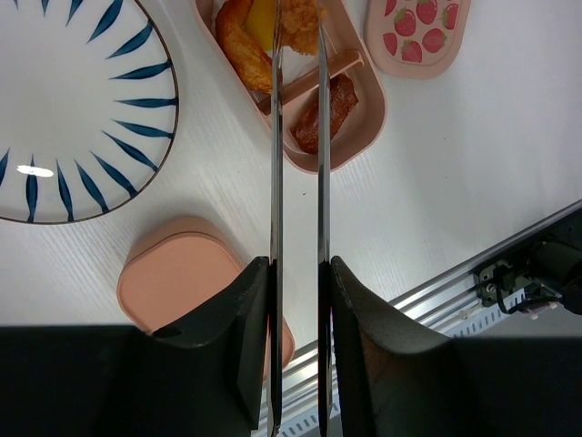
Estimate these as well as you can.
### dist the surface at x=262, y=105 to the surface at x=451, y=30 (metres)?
0.196

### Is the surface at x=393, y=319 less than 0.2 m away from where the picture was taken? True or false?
true

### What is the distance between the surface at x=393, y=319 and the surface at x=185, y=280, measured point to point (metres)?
0.252

